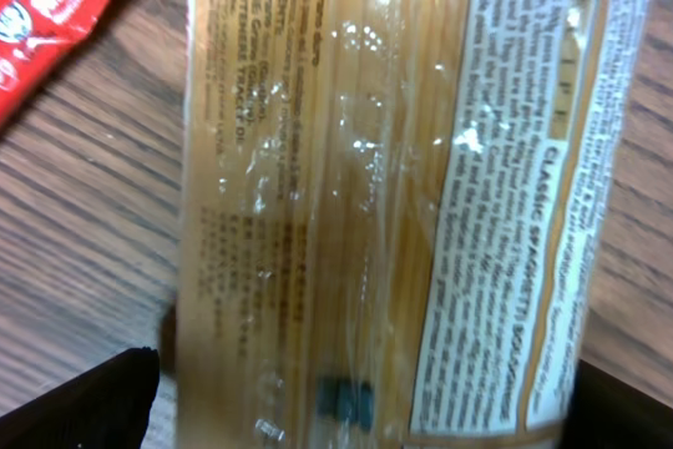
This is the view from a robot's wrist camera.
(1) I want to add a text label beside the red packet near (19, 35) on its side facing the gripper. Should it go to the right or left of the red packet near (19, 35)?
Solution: Right.
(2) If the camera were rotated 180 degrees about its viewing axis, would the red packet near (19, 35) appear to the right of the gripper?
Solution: Yes.
